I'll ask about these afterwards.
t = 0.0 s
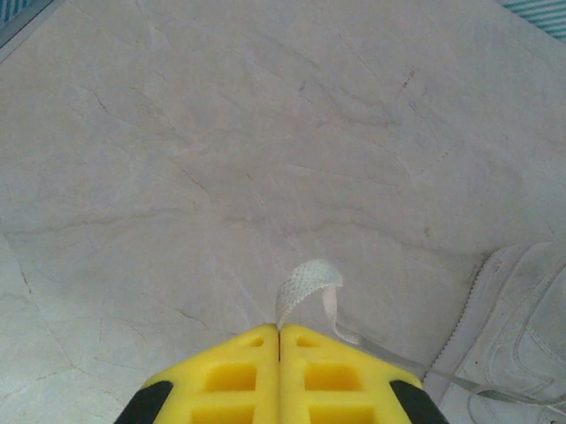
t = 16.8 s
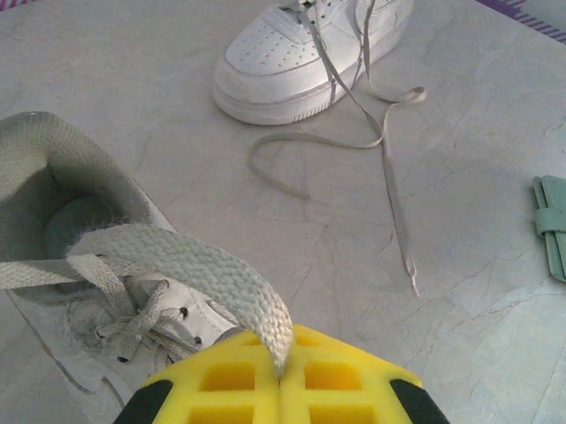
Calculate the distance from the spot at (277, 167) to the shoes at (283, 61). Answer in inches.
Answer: I'd say 3.7 inches.
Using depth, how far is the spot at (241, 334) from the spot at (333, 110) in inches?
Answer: approx 12.1 inches
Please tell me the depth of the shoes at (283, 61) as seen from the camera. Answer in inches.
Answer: It's about 12.1 inches away.
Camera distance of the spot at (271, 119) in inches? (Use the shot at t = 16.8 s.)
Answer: It's about 12.7 inches away.
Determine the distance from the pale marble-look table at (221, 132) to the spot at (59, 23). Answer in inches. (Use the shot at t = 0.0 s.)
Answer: Around 6.8 inches, point to point.
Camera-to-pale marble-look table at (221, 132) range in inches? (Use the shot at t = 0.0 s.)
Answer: It's roughly 12.0 inches from the lens.
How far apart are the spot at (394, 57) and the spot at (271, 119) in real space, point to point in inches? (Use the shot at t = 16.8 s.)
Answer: ~8.0 inches
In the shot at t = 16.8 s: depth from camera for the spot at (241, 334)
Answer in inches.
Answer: 3.3 inches from the camera.
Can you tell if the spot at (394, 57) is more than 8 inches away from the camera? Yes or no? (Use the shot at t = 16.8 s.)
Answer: yes
